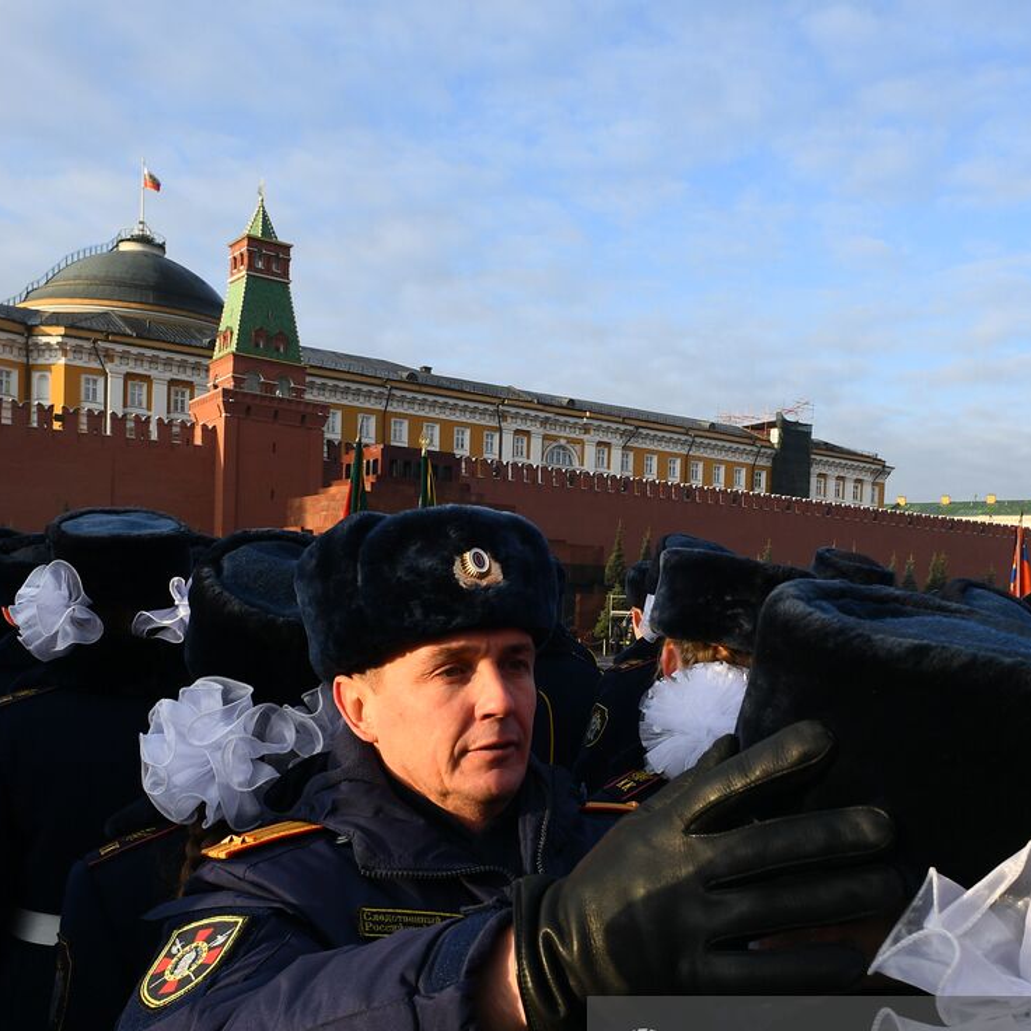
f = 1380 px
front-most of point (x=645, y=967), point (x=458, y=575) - Point (x=645, y=967).
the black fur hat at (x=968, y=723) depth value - 66.0 cm.
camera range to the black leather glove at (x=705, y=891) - 66.5 cm.
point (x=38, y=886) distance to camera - 171.6 cm.
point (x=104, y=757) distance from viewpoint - 174.8 cm.
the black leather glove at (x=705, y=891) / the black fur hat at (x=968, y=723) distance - 14.9 cm.
